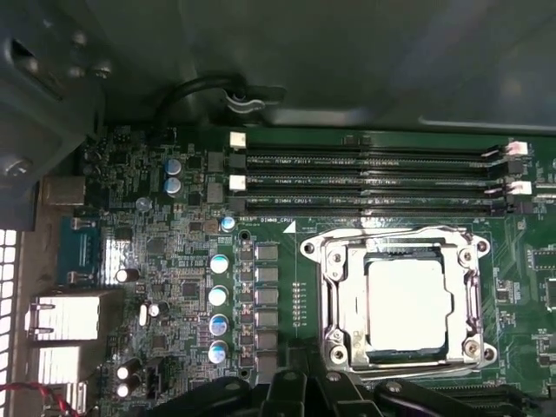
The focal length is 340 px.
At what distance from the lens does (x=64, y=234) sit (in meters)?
0.153

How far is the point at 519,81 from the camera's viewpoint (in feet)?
0.452

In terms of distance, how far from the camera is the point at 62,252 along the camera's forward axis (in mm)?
152

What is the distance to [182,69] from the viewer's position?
0.129 m

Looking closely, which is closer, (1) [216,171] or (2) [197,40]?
(2) [197,40]

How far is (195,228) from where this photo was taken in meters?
0.169

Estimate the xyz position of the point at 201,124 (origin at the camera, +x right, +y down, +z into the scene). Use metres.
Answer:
(-0.039, -0.045, 0.175)

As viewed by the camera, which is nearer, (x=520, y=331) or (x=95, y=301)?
(x=95, y=301)

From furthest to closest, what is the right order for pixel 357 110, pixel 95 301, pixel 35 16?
pixel 357 110
pixel 95 301
pixel 35 16

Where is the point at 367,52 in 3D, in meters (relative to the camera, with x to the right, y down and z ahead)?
(0.032, -0.057, 0.122)

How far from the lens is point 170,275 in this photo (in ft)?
0.545

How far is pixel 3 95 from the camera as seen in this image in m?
0.085

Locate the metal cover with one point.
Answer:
(334, 300)

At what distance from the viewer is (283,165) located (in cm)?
17.6

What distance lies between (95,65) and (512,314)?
0.736 feet

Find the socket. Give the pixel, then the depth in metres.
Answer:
(401, 306), 0.167 metres

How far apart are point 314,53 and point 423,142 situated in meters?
0.092

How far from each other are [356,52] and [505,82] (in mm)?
67

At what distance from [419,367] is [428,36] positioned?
148mm
